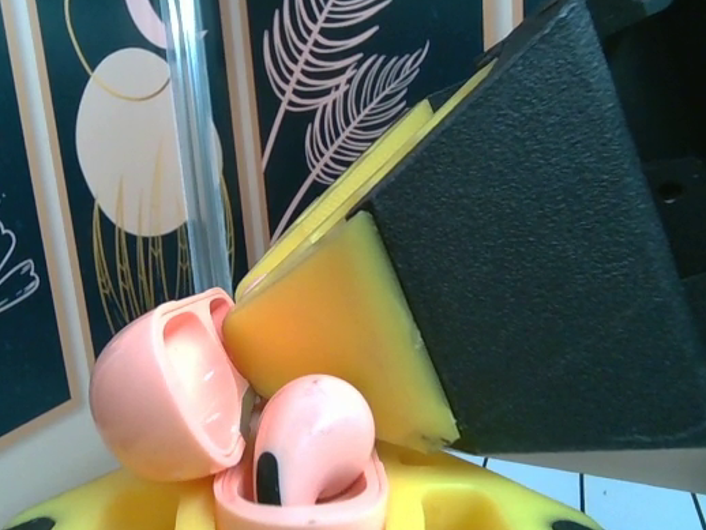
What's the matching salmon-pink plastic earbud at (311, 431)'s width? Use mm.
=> About 14 millimetres.
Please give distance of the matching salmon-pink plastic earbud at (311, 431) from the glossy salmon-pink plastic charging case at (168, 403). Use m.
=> Roughly 0.019 metres.
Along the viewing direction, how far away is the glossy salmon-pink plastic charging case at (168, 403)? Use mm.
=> Roughly 70 millimetres from the viewpoint.
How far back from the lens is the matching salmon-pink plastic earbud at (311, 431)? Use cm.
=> Its depth is about 6.8 centimetres.
